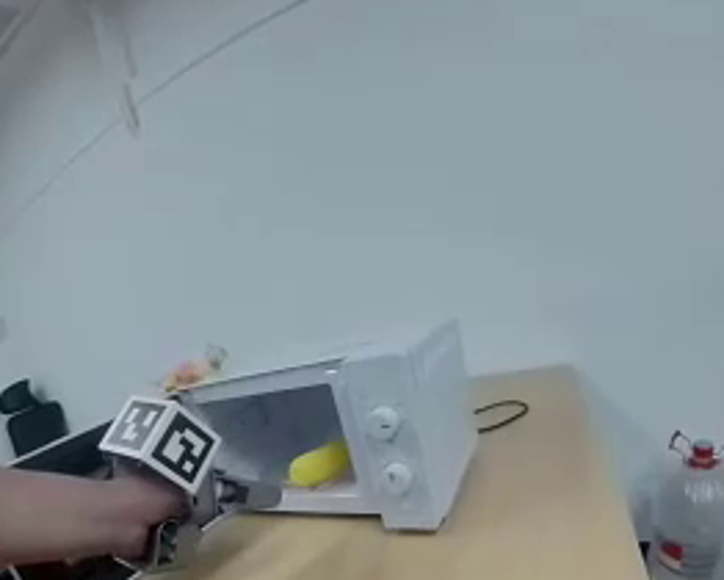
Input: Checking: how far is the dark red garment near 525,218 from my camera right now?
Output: not in the image
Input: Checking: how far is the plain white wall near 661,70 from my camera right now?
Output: 1.058 metres
